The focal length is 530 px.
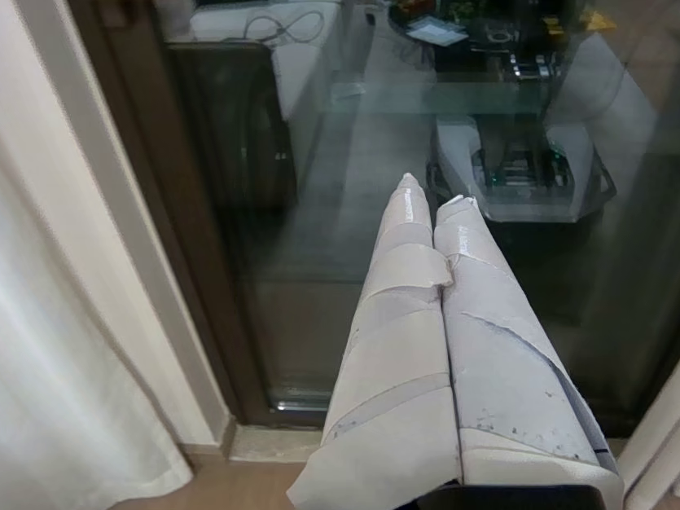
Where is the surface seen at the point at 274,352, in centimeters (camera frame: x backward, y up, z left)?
(-116.7, -21.6, 14.1)

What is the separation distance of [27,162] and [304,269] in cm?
45.3

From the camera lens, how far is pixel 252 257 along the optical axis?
3.190 feet

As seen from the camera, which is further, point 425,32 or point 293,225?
point 293,225

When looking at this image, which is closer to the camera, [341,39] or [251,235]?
[341,39]

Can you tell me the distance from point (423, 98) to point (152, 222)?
0.477 metres

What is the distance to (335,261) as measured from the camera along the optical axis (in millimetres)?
951

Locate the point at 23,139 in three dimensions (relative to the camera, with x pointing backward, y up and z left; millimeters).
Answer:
(-708, 148, 406)

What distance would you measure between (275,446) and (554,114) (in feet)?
3.219

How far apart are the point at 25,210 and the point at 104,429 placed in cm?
48.8

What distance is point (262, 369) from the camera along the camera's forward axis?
1204mm

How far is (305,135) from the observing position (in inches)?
31.02

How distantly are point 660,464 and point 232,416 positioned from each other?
957mm

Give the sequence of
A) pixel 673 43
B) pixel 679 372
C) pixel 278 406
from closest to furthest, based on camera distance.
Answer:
pixel 673 43 → pixel 679 372 → pixel 278 406

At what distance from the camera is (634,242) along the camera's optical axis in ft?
2.680

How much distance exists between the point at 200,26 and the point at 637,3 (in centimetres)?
53.8

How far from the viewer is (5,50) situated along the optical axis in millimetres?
638

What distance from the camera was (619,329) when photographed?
971mm

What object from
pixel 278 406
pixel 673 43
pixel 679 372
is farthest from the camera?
pixel 278 406

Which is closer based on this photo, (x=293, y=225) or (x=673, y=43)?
(x=673, y=43)

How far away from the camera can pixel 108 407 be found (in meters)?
1.035

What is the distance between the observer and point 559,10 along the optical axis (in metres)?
0.605

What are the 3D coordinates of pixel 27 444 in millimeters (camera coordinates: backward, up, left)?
(-1040, -361, 593)
